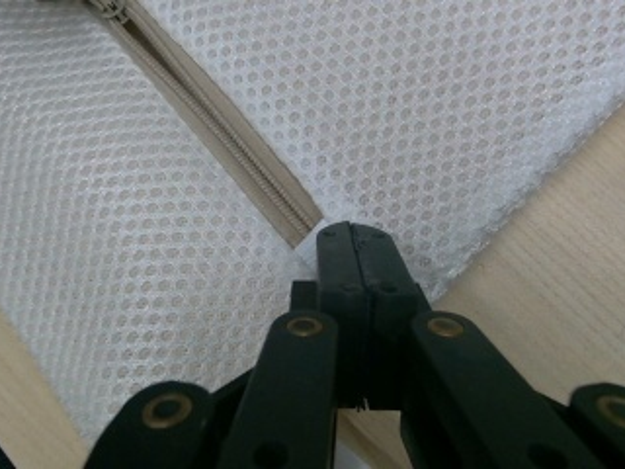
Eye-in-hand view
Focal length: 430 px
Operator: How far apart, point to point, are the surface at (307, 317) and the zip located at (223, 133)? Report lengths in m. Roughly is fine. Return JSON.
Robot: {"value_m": 0.07}
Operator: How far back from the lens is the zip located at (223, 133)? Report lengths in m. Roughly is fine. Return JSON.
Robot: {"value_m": 0.12}
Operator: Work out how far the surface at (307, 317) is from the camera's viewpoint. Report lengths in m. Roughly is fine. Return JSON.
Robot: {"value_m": 0.07}
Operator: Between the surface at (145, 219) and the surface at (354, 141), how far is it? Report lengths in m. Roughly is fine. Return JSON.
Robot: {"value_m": 0.06}
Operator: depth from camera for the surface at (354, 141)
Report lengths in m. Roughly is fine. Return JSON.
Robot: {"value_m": 0.11}
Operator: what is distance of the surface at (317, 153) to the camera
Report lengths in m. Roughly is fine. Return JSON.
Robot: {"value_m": 0.11}
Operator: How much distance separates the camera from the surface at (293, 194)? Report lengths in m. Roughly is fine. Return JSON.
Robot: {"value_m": 0.11}
